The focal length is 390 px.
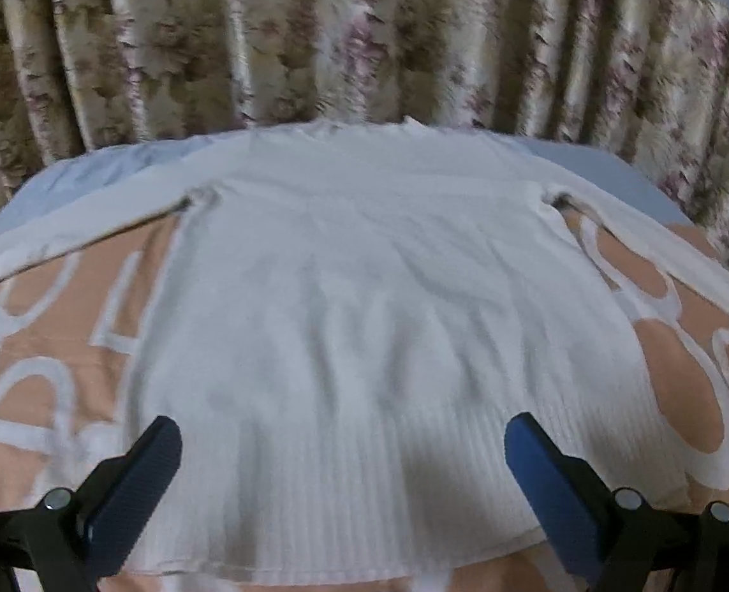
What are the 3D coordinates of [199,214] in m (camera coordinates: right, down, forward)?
(-0.162, -0.081, 0.359)

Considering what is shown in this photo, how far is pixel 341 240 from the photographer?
0.333 metres

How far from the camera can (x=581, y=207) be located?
15.12 inches

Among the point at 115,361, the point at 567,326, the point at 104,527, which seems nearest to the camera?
the point at 104,527

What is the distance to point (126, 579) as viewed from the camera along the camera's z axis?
13.1cm

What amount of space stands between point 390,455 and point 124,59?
765 mm

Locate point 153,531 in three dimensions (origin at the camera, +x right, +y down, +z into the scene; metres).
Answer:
(-0.108, 0.122, 0.155)

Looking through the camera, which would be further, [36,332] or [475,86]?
[475,86]

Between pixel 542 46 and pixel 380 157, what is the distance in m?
0.462

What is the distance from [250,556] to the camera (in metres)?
0.154

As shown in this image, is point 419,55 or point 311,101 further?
point 311,101

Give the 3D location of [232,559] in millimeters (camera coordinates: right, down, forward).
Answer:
(-62, 128, 151)

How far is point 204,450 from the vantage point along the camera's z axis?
0.635 feet

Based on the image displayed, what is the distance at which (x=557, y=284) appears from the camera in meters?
0.302

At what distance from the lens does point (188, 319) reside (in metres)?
0.261

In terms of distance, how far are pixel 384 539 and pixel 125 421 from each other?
16.3 centimetres

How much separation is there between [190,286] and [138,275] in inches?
2.43

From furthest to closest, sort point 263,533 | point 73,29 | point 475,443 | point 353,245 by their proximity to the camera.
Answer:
1. point 73,29
2. point 353,245
3. point 475,443
4. point 263,533

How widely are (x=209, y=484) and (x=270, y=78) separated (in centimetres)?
72.5

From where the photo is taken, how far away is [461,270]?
0.309 m

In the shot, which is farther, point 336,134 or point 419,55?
point 419,55

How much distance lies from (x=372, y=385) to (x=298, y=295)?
0.302 feet

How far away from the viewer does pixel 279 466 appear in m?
0.191
